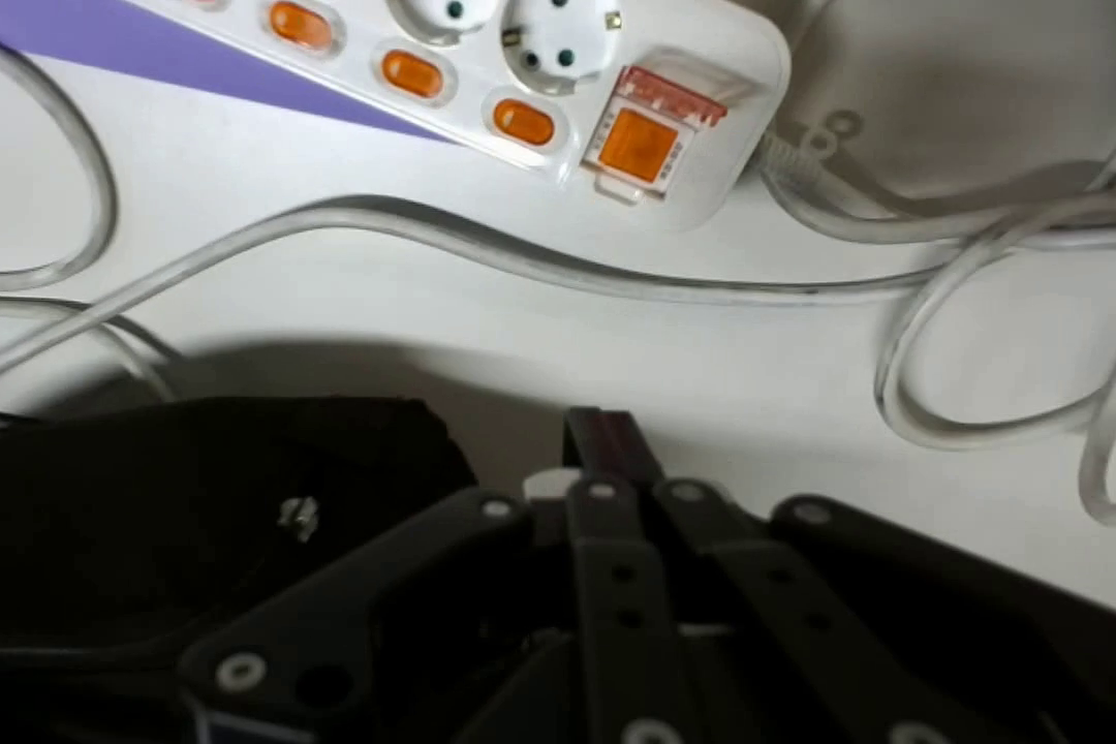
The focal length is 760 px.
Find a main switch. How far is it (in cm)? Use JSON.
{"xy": [639, 145], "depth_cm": 26.5}
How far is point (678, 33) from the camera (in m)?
0.245
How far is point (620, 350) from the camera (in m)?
0.345
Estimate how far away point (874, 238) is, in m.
0.286
